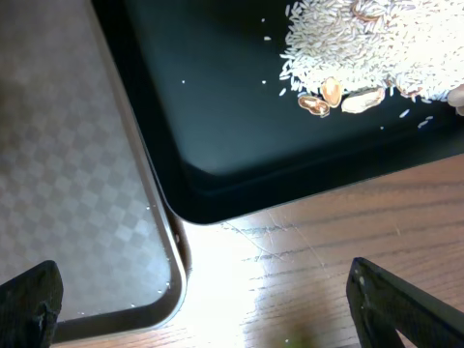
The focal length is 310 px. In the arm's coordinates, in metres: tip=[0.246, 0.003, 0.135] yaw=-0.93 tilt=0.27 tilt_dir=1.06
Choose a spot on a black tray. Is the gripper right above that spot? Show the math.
Black tray: at (246, 155)
Going straight down, the gripper lands at: (220, 183)
Offset right in the image ≈ 0.019 m
Offset up in the image ≈ 0.022 m
Image right, in the arm's axes = (cos(yaw), sin(yaw)) = (cos(-0.93), sin(-0.93)) = (0.598, -0.802)
Image up, in the arm's axes = (-sin(yaw), cos(yaw)) = (0.802, 0.598)
Move = offset right · image right + offset up · image up = 0.019 · (0.598, -0.802) + 0.022 · (0.802, 0.598) = (0.029, -0.002) m
Target = tip + move = (0.246, 0.003) + (0.029, -0.002) = (0.275, 0.001) m
Length of the move = √(0.029² + (-0.002)²) = 0.029 m
Lined up (within 0.02 m)? 0.029 ≥ 0.02, so no
